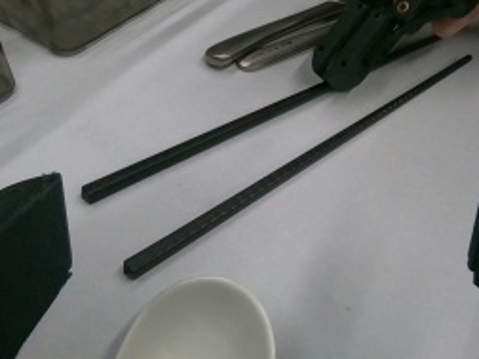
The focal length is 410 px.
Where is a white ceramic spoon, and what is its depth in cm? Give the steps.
Pixel: (196, 346)
Edges: (128, 333), (272, 333)
Size in the image = 272 - 128 = 144 px
Actual size: about 4.2 cm
Depth = focal length * actual size / size in the image = 410 * 4.2 / 144 = 12.0 cm
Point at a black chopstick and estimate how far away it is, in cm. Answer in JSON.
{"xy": [162, 249], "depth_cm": 14.9}
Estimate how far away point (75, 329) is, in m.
0.130
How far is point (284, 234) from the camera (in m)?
0.161
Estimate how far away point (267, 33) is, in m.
0.242
